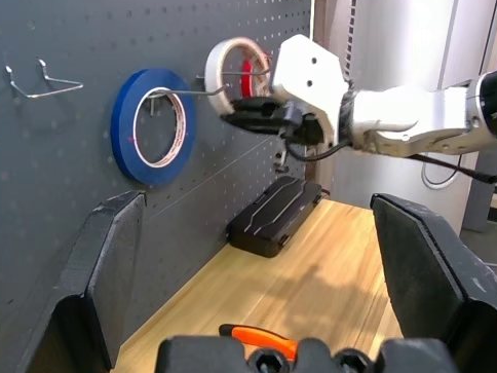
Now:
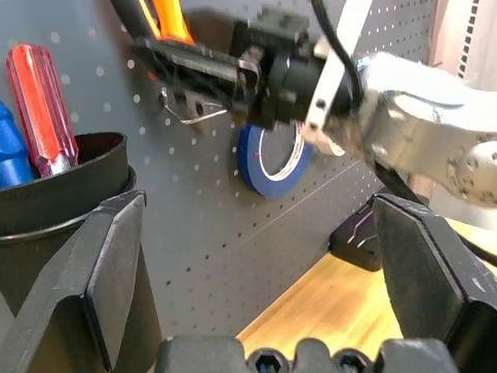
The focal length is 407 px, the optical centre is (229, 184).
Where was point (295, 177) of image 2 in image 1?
[179, 164]
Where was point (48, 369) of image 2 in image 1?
on the gripper
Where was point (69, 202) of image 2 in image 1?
out of view
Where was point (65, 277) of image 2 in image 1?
on the gripper
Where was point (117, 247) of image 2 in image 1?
on the gripper
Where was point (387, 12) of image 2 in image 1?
[267, 4]
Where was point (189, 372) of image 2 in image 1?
on the gripper
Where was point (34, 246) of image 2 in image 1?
out of view
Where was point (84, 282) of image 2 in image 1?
on the gripper
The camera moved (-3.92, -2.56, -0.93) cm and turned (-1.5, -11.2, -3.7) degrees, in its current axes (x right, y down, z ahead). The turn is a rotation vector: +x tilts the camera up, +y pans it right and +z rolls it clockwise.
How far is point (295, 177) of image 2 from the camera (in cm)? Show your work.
In image 1: (179, 164)
Lens distortion: small
Without the rotation = (179, 164) rotated by (1.5, 11.2, 3.7) degrees = (261, 153)
Shift in x = 261 - 295 = -34 px
Pixels from centre = 261 - 229 = 32 px
Depth = (focal length * move right - pixels from centre * move ahead) / shift = (407 * (-3.92) - 32 * (-0.93)) / (-34) = (-1595.44 - (-29.76)) / (-34) = -1565.68 / (-34) = 46.0 cm
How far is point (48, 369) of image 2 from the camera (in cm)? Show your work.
In image 1: it moves with the camera, so can't triangulate
Depth by eye ≈ 7.0 cm
